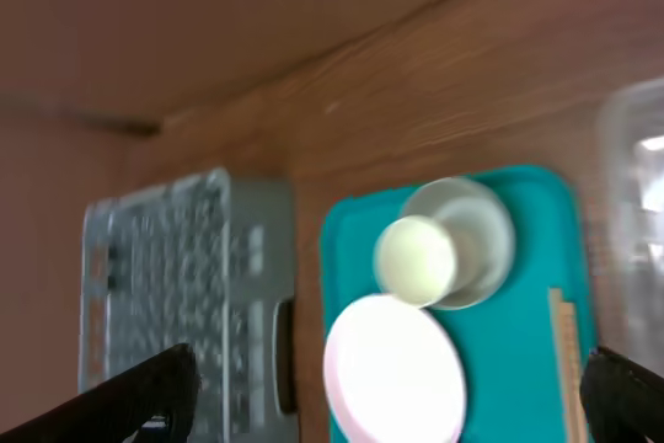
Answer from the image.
(1) Distance and direction, both horizontal and vertical, from the gripper's aim to the white round plate located at [394, 369]? In centimetres, please. Use signs: + is left and down.
Solution: [-0.4, +26.7]
(2) How far forward must the end effector still travel before its fingertips draw even with the white round plate located at [394, 369]? In centimetres, please.
Solution: 26.5
(3) Along the direction of approach, how far does the cup located at [426, 265] lie ahead of the tips? In centimetres, please.
Solution: 22.0
(4) Left/right offset of the cup located at [426, 265] with respect to the end effector? In centimetres, please. Use signs: + is left.
Solution: -3.0
